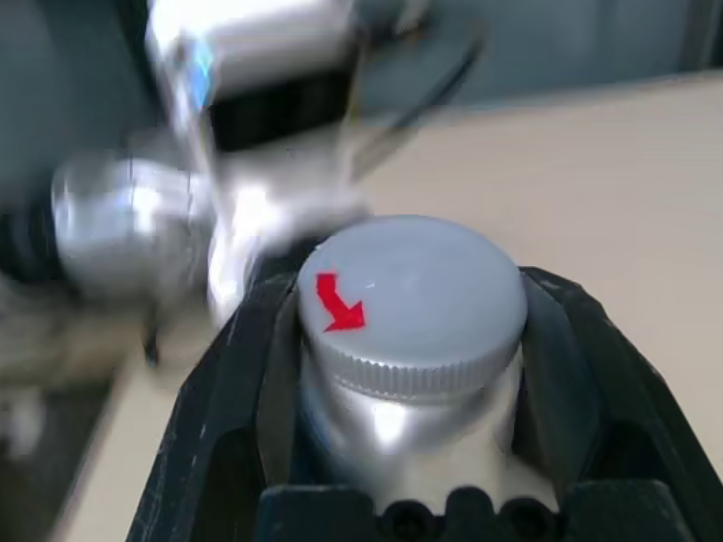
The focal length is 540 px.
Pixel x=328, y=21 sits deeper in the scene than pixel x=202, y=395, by 4.6 cm.
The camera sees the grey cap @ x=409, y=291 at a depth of 11.4 cm.
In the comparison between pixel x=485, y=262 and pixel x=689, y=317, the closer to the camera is pixel x=485, y=262.
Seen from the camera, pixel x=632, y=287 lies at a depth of 38.0 cm.
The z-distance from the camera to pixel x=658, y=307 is 35.9 cm.
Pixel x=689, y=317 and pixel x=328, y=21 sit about 32.2 cm from each other.
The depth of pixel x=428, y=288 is 11.5 cm.
